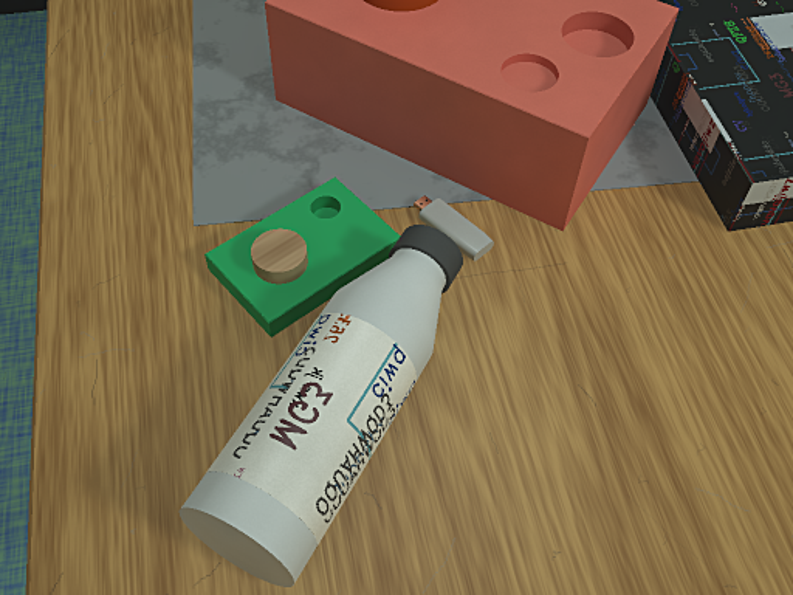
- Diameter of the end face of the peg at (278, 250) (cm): 2.5
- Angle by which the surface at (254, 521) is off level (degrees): 18
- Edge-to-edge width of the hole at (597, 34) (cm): 3.4
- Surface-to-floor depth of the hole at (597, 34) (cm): 1.0
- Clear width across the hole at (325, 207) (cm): 1.4
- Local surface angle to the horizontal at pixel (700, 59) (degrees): 0
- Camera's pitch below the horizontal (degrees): 54
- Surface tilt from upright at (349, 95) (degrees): 0
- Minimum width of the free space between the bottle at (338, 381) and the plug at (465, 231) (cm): 2.1
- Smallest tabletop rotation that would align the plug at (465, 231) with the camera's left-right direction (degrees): 46
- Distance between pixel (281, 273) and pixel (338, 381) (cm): 8.0
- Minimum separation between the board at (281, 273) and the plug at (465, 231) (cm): 1.9
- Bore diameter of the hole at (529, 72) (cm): 2.6
